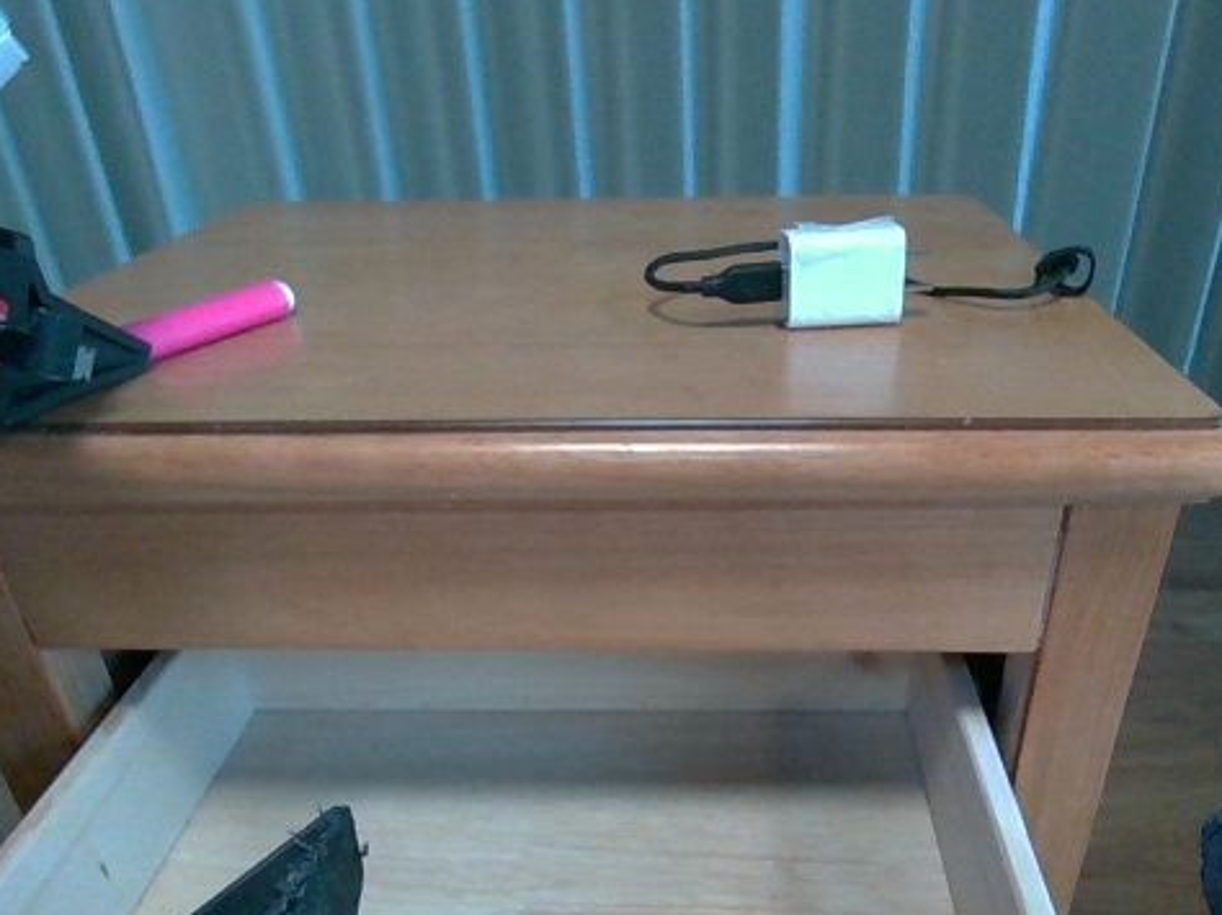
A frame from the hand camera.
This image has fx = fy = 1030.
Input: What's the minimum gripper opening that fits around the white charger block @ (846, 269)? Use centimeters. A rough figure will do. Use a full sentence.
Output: The real width of the white charger block @ (846, 269) is roughly 5 cm.
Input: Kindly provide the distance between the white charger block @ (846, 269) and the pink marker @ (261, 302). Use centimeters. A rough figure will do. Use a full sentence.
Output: The 3D distance between the white charger block @ (846, 269) and the pink marker @ (261, 302) comes to 24 cm.
